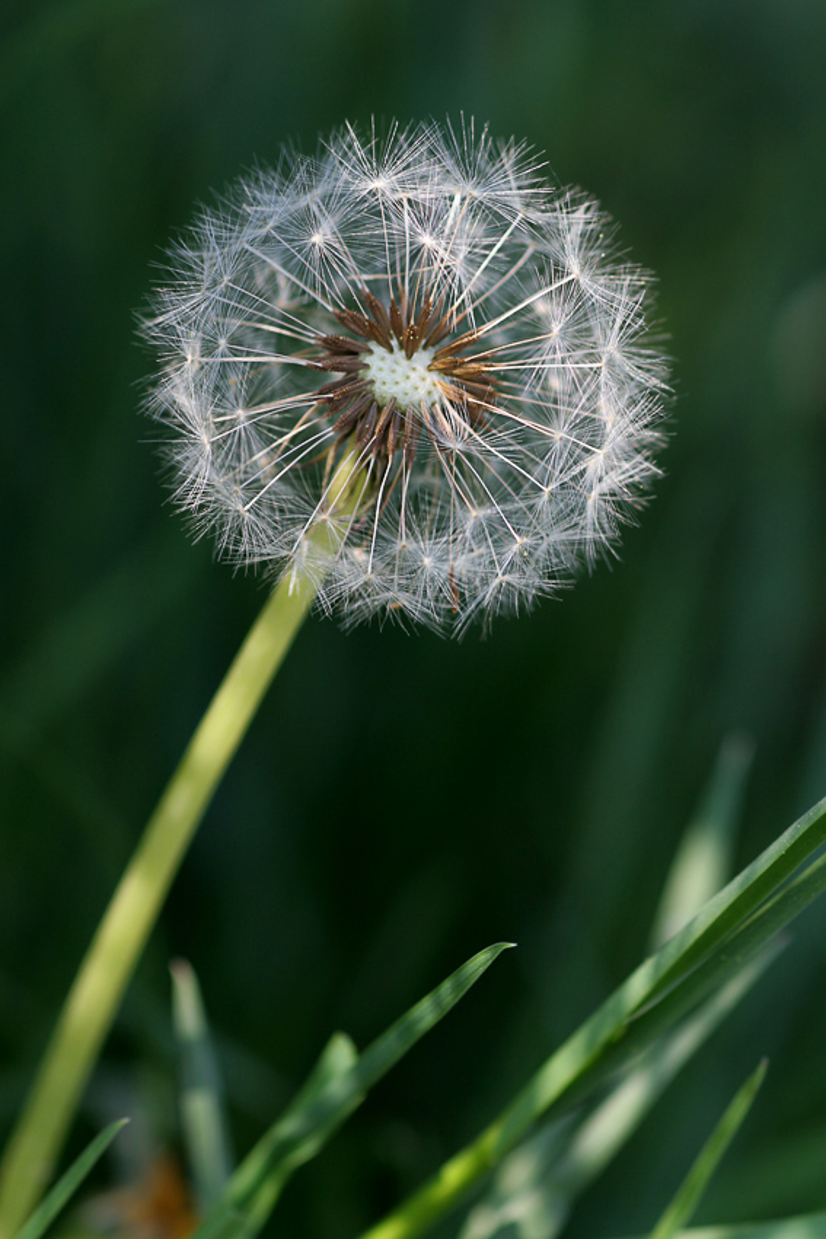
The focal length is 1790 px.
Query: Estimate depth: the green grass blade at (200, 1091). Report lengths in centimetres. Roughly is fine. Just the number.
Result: 16
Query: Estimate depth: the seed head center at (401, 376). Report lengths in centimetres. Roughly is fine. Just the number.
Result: 15
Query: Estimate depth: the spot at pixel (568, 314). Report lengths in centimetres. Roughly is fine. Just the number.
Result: 17
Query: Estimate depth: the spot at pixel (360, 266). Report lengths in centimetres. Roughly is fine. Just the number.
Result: 17
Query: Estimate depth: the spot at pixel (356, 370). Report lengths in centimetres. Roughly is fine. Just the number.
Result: 15
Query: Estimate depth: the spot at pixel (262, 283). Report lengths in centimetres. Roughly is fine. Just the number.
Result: 17
